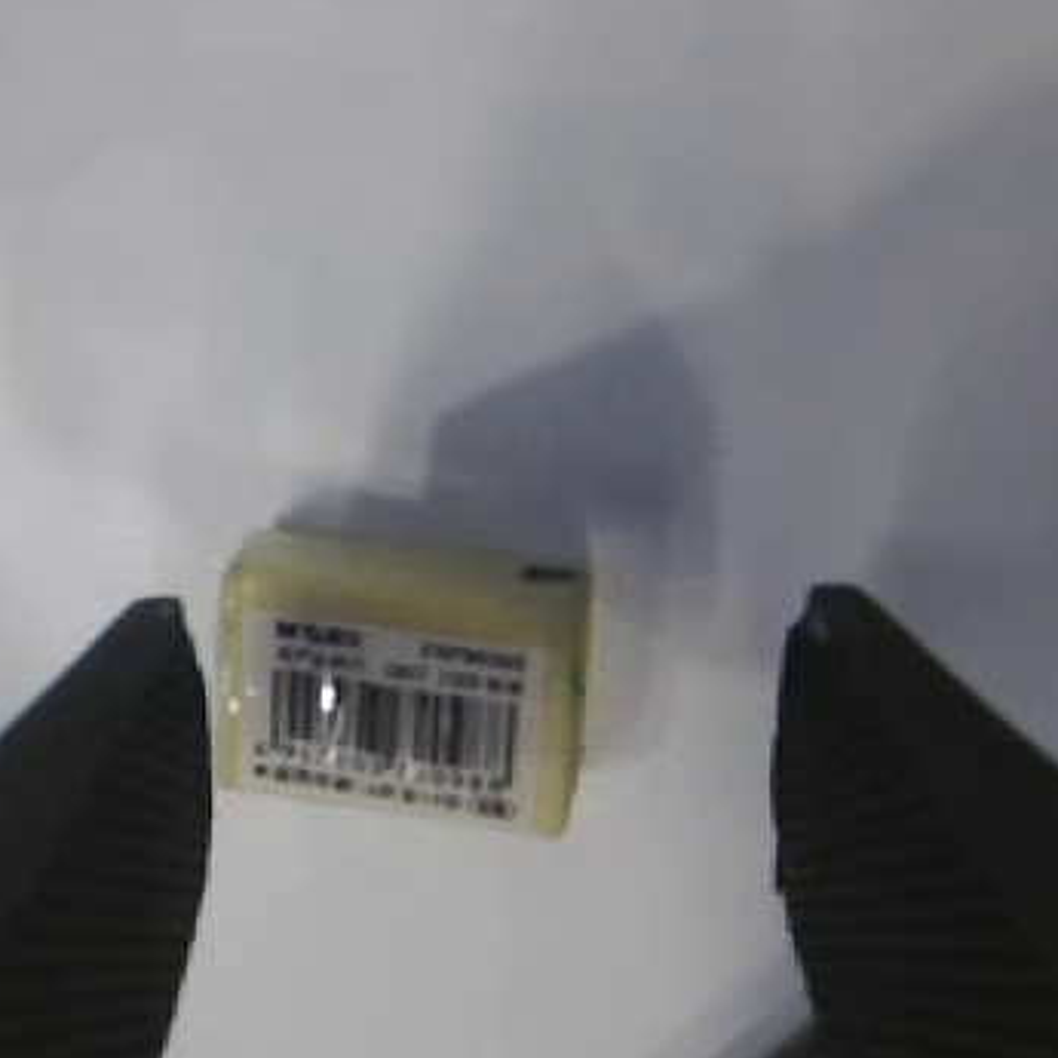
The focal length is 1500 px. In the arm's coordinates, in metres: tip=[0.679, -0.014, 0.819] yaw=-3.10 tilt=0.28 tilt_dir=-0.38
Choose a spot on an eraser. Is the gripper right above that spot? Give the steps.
Eraser: at (406, 688)
Spot straight below the gripper: (505, 580)
Gap right in the picture: about -0.007 m
Gap up in the picture: about -0.010 m
Picture right, in the arm's axes = (cos(yaw), sin(yaw)) = (cos(-3.10), sin(-3.10)) = (-0.999, -0.042)
Picture up, in the arm's axes = (-sin(yaw), cos(yaw)) = (0.042, -0.999)
Move = gap right * picture right + gap up * picture up = -0.007 * (-0.999, -0.042) + (-0.010) * (0.042, -0.999) = (0.007, 0.010) m
Target = tip + move = (0.679, -0.014) + (0.007, 0.010) = (0.686, -0.004) m
Length of the move = sqrt(0.007^2 + 0.010^2) = 0.012 m
Lined up (within 0.02 m)? 0.012 < 0.02, so yes
